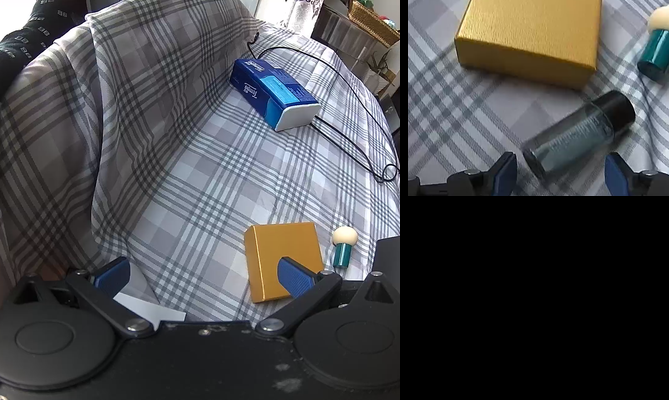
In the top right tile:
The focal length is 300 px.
Q: The bottle at (x=580, y=132) and the flat gold box at (x=532, y=11): distance? Tell me briefly.
A: roughly 7.9 cm
Q: Find the depth of the bottle at (x=580, y=132). Tell me briefly.
A: Its depth is about 16.1 cm.
Q: the bottle at (x=580, y=132) broader than 5 cm
Return a boolean.
A: false
Q: The bottle at (x=580, y=132) — how long is it? Tell me briefly.
A: Looks like 7.1 cm.
Q: What is the distance between the camera and the cream mushroom-shaped sponge at (x=666, y=39)? Tell me briefly.
A: About 20.5 cm from the camera.
